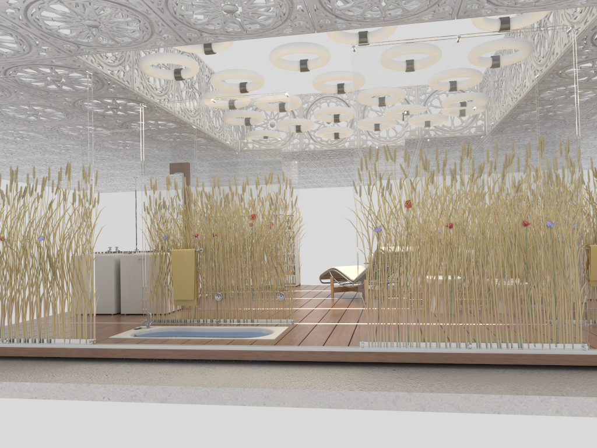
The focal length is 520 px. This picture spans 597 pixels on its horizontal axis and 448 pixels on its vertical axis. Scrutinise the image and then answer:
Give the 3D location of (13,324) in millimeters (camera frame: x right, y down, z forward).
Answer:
(-2745, 962, 4974)

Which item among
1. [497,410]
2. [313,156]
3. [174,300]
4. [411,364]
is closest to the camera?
[497,410]

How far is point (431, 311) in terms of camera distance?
429cm

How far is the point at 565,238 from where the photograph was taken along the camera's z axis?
4125 mm

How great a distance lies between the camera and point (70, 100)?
4936 mm

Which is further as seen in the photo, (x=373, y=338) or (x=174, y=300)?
(x=174, y=300)

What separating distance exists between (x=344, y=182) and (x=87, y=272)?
41.1 feet

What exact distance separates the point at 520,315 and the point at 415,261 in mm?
928

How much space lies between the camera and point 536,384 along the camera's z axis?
377 centimetres

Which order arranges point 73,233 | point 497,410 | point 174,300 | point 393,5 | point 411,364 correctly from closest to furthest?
point 497,410
point 393,5
point 411,364
point 73,233
point 174,300

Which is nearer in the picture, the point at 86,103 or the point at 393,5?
the point at 393,5

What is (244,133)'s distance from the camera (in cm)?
592

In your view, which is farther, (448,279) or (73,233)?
(73,233)

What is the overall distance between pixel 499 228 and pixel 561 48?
1.53 meters

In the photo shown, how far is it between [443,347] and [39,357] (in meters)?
3.85

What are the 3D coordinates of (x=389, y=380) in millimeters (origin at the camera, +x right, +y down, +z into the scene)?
(698, 1202, 3983)

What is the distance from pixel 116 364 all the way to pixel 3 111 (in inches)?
107

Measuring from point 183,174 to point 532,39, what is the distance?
3.83 metres

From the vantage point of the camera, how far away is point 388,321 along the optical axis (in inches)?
171

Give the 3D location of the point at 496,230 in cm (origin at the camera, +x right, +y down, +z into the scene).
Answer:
(161, 5, 422)

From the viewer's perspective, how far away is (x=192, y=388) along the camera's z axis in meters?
3.93

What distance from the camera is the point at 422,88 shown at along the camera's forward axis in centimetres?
435

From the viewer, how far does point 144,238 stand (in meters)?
6.10
